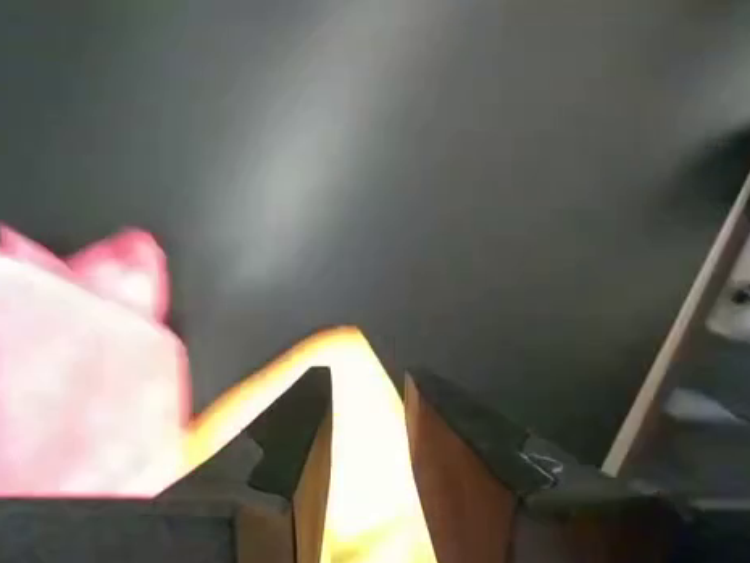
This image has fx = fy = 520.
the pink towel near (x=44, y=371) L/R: Left
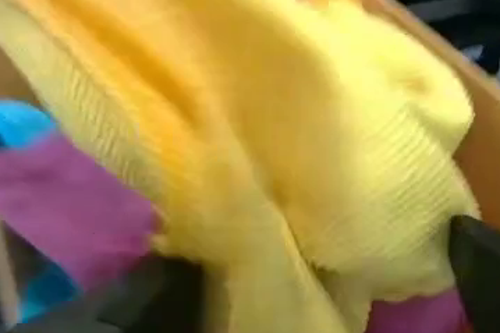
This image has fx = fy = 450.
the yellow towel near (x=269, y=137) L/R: Left
